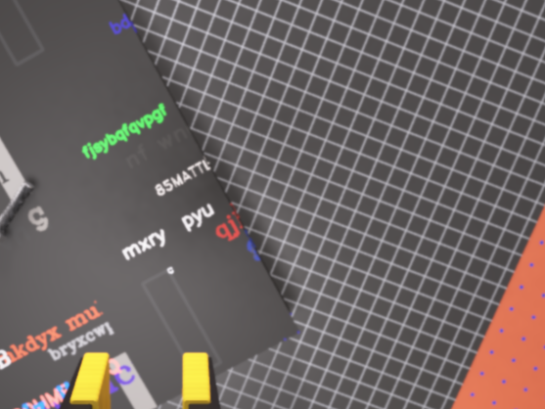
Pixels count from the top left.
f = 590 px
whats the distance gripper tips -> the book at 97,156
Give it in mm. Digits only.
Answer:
142
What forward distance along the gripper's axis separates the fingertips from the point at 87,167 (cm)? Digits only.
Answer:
13.1
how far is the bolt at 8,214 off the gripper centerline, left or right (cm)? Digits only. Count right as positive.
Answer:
-7.5
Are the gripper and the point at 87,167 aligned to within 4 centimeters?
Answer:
no
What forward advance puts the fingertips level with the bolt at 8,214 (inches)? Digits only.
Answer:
4.8
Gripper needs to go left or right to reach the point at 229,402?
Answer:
right
